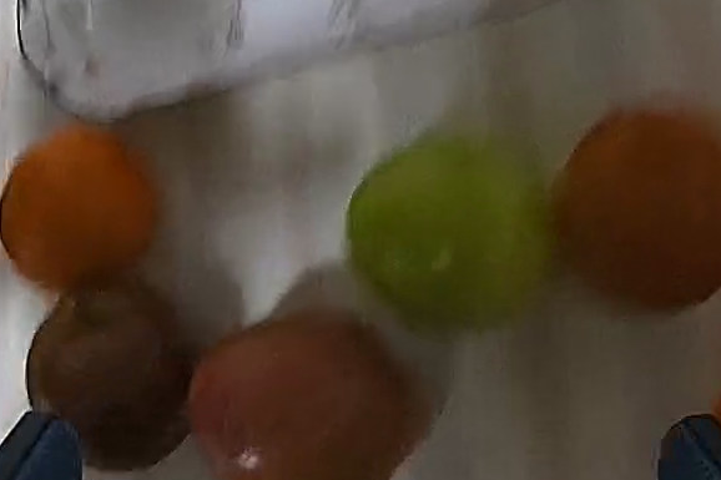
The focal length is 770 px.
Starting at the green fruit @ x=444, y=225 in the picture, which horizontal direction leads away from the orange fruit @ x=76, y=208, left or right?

Right.

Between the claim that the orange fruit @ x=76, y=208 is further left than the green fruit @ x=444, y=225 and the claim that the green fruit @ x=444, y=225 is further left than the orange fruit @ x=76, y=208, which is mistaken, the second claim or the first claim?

The second claim.

